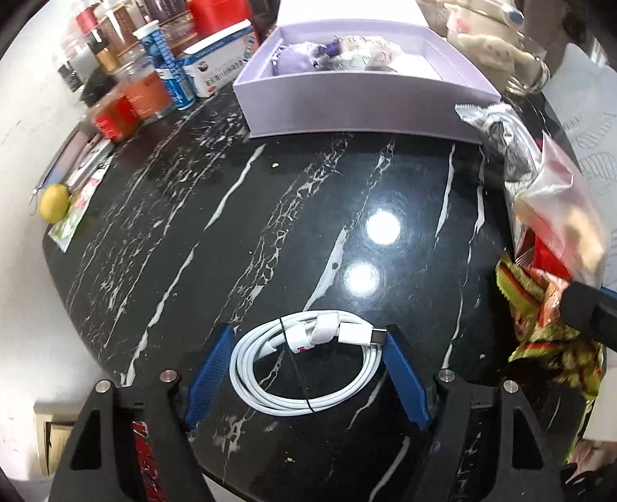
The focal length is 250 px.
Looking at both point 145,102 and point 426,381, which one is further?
point 145,102

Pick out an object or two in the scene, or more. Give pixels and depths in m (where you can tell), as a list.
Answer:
- yellow lemon (55, 201)
- coiled white cable (306, 362)
- black marble table (235, 246): 0.159 m
- open lavender box (345, 107): 0.169 m

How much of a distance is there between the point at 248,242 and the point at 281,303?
48 mm

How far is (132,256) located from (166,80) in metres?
0.231

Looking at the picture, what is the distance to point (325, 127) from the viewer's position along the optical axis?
18.9 centimetres

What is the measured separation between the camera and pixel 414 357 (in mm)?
84

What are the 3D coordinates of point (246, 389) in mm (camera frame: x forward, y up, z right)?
(103, -67, -30)

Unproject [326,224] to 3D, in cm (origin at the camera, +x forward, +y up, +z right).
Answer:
(15.6, 1.7, 1.2)

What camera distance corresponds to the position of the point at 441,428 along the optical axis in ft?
0.152

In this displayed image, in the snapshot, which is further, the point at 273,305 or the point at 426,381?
the point at 273,305

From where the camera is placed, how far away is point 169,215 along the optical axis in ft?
0.597

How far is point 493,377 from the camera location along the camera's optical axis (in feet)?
0.329

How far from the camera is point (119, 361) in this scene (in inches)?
5.29

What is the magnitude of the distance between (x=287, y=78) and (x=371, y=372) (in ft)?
0.652

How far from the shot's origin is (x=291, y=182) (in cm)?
17.5

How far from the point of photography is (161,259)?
0.165 meters

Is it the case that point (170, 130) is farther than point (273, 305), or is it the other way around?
point (170, 130)

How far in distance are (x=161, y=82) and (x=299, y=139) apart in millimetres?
227
